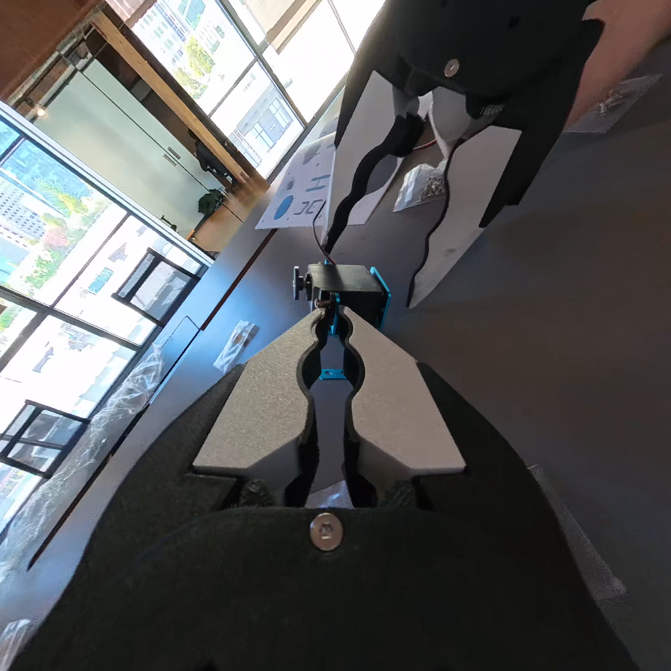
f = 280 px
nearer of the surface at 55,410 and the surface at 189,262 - the surface at 55,410
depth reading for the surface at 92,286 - 9ft
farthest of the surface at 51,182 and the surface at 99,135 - the surface at 99,135
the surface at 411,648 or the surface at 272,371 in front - the surface at 411,648
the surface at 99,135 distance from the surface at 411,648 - 14ft
